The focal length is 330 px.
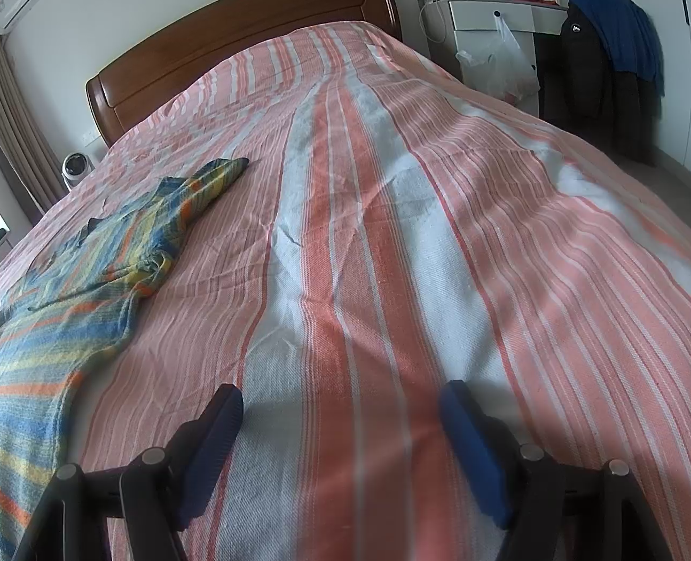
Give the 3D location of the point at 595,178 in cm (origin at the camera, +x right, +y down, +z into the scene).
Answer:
(15.8, -6.7, 15.6)

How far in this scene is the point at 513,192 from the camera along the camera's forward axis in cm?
16.2

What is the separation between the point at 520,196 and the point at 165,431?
208mm

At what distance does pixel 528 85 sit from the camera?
1.10 m

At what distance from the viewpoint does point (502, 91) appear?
3.675ft

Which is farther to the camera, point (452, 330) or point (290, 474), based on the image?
point (452, 330)

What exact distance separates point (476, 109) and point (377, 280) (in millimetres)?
280

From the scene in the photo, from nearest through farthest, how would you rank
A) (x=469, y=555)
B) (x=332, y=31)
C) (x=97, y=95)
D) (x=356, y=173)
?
(x=469, y=555)
(x=356, y=173)
(x=332, y=31)
(x=97, y=95)

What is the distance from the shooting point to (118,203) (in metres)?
0.42

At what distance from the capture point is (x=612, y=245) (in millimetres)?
112

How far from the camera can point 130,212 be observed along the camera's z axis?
0.34 metres

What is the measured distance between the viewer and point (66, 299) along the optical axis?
0.753 feet

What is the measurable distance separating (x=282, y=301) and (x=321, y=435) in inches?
2.79

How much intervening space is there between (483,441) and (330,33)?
147.7 centimetres

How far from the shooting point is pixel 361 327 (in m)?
0.13

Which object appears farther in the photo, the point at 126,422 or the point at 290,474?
the point at 126,422

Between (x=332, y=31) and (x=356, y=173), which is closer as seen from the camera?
(x=356, y=173)

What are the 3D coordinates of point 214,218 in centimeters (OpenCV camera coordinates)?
(-10.3, -5.0, 24.2)

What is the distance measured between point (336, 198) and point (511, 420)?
0.538 feet

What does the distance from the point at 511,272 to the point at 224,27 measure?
1.80 meters

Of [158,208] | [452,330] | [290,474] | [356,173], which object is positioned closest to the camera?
[290,474]

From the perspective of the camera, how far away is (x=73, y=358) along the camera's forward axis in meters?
0.15

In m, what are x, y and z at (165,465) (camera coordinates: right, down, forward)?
(-0.042, 0.043, 0.060)
